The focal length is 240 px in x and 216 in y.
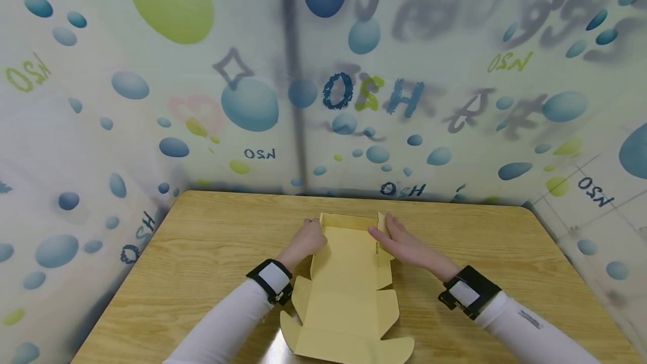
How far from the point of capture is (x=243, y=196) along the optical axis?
2.293ft

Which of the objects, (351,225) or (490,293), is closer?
(490,293)

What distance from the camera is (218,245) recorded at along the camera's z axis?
1.924 feet

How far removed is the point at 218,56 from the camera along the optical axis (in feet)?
1.420

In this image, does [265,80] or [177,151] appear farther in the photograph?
[177,151]

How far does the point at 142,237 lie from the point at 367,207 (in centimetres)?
56.6

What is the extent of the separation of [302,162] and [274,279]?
1.069ft

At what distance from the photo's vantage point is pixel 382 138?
0.573 metres

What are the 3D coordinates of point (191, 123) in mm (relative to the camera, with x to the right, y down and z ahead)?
(-292, -147, 561)

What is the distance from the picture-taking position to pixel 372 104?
0.516 metres

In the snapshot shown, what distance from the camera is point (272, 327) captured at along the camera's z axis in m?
0.447

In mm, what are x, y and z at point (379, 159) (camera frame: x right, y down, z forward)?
(162, -61, 625)

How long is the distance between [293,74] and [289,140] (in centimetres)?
16.6

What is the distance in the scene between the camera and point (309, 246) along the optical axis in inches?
18.49

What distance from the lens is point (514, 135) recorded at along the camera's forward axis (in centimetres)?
53.1

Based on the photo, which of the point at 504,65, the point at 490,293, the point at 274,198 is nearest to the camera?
the point at 490,293

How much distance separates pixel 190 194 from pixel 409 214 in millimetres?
627

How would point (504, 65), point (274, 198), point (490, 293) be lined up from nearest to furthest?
1. point (490, 293)
2. point (504, 65)
3. point (274, 198)

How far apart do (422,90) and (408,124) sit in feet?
0.295

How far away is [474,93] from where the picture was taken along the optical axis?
1.539 ft

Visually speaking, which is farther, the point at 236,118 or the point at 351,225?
the point at 351,225

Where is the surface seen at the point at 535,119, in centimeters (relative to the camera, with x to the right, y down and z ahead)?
(45.2, -14.1, 49.9)

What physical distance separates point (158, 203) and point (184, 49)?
42.2 cm
